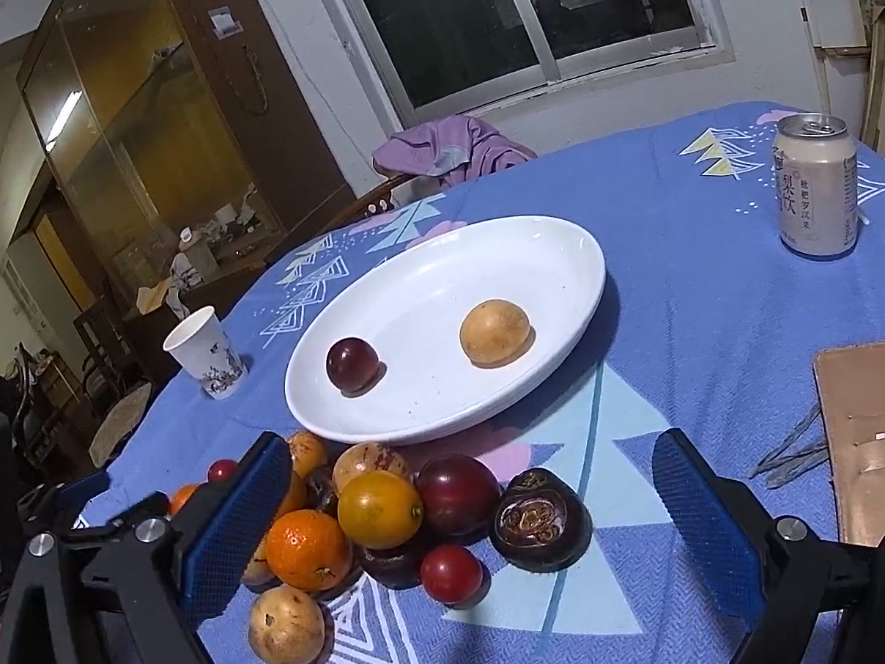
Need depth of the dark red fruit at x=352, y=366 from the camera. Round it.
Answer:
31 centimeters
Out of the drink can and the white oval plate, which is closer in?
Answer:
the drink can
Does the width of the dark red fruit at x=352, y=366 exceed 10 centimeters? True or false?
Answer:
false
In this image, which is closer: the tan round fruit at x=495, y=334 or the paper cup?
Answer:
the tan round fruit
